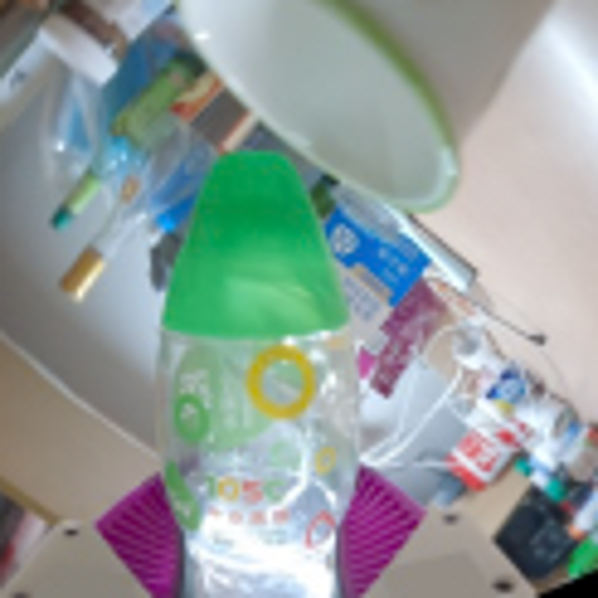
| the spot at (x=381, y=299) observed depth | 18.5 inches |
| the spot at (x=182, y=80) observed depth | 15.0 inches |
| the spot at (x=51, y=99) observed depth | 14.1 inches |
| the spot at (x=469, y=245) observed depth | 14.5 inches |
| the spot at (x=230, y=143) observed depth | 14.6 inches |
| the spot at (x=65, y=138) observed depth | 14.6 inches |
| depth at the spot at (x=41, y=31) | 9.5 inches |
